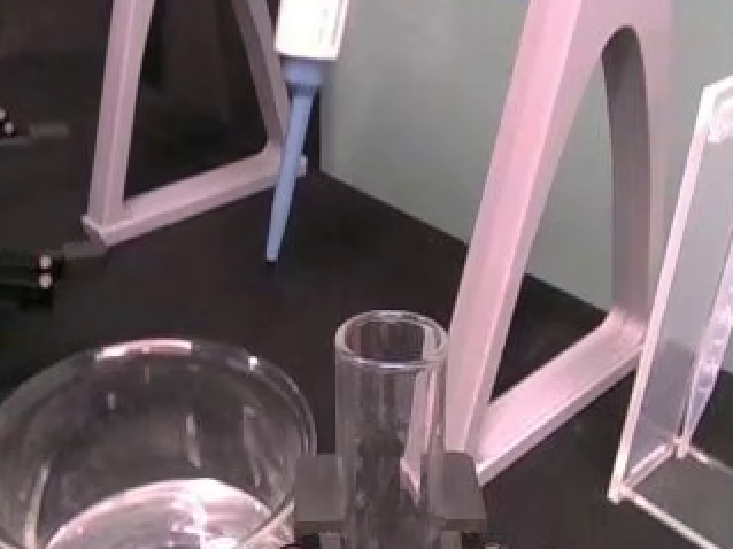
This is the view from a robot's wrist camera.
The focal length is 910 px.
point (210, 178) camera distance	24 inches.
camera depth of point (605, 297)	35 inches.
point (550, 545) depth (from camera)	15 inches.
point (297, 93) depth value	15 inches.
farther one between point (44, 414) and point (688, 451)	Point (688, 451).
